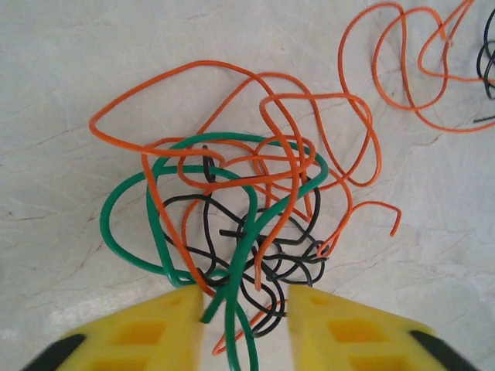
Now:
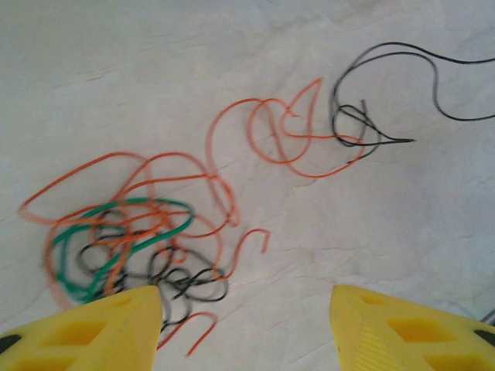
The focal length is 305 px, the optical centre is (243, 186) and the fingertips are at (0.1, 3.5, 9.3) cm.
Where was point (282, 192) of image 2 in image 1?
[398, 149]
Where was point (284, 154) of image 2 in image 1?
[410, 98]
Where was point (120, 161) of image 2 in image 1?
[210, 76]
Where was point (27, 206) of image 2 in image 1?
[92, 124]
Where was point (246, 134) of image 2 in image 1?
[369, 62]
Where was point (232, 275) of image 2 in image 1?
[330, 254]
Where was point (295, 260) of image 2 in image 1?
[398, 241]
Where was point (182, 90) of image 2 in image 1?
out of view
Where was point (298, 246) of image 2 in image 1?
[405, 223]
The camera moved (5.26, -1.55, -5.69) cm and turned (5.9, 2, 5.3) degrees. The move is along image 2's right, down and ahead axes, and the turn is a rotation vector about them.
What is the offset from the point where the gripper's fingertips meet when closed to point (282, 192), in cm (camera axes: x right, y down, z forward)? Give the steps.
Same point in image 1: (398, 149)
Lens distortion: small
Corrected for the turn = (398, 149) rotated by (-5.9, -2, -5.3) degrees = (381, 168)
Disparity in x = 381 - 282 = 99 px
Pixels from centre = 381 - 243 = 138 px
Depth = (focal length * move right - pixels from centre * move ahead) / disparity = (305 * 5.26 - 138 * (-5.69)) / 99 = (1604.3 - (-785.22)) / 99 = 2389.52 / 99 = 24.1 cm
Right of the camera = (x - centre x) * depth / focal length = (282 - 243) * 24.1 / 305 = 3.1 cm
Down from the camera = (y - centre y) * depth / focal length = (192 - 186) * 24.1 / 305 = 0.5 cm
Offset = (right, down, depth) - fingertips = (3.1, 0.5, 24.1) - (0.1, 3.5, 9.3) = (3.0, -3.0, 14.8) cm
Between the fingers? no
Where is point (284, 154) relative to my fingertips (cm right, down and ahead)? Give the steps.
Same point in image 1: (410, 98)
Lens distortion: small
Corrected for the turn = (410, 98) rotated by (-5.9, -2, -5.3) degrees = (385, 119)
Disparity in x = 385 - 284 = 101 px
Pixels from centre = 385 - 243 = 142 px
Depth = (focal length * move right - pixels from centre * move ahead) / disparity = (305 * 5.26 - 142 * (-5.69)) / 101 = (1604.3 - (-807.98)) / 101 = 2412.28 / 101 = 23.9 cm
Right of the camera = (x - centre x) * depth / focal length = (284 - 243) * 23.9 / 305 = 3.2 cm
Down from the camera = (y - centre y) * depth / focal length = (154 - 186) * 23.9 / 305 = -2.5 cm
Offset = (right, down, depth) - fingertips = (3.2, -2.5, 23.9) - (0.1, 3.5, 9.3) = (3.1, -6.0, 14.6) cm
Between the fingers? no
